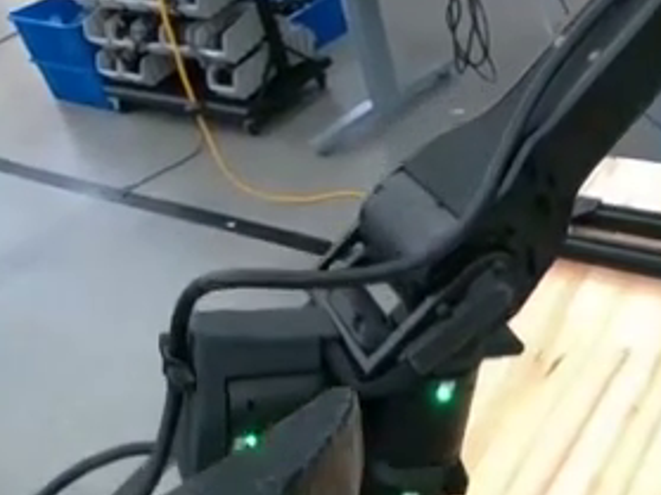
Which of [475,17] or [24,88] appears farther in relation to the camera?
[24,88]

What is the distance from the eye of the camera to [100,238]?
281.7cm

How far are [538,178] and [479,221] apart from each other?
32mm

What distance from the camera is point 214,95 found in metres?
3.244

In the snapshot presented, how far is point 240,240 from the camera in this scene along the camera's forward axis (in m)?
2.581

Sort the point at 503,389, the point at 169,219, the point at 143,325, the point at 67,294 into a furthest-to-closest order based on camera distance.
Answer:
the point at 169,219 → the point at 67,294 → the point at 143,325 → the point at 503,389

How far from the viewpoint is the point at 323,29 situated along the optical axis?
3.569 m

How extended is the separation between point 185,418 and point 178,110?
332.3 centimetres

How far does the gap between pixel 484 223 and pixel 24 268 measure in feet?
8.867

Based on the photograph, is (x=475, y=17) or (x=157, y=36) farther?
(x=157, y=36)

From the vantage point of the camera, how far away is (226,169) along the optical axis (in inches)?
118.40

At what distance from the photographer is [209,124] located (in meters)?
3.359

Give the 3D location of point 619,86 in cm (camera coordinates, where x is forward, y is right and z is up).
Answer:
(30.2, 11.8, 6.6)

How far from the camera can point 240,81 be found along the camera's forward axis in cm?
313.4

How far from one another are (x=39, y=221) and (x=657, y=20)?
9.741 ft

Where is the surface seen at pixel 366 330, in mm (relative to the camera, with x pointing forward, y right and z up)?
(308, 15, -33)

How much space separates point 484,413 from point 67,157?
3.096 m

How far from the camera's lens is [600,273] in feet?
2.253

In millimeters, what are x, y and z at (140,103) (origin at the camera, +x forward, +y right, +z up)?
(3627, -811, 631)

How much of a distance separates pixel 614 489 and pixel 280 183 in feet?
7.806

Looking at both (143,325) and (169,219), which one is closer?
(143,325)

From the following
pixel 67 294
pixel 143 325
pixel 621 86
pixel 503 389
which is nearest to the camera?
pixel 621 86

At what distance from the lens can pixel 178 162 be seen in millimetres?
3139
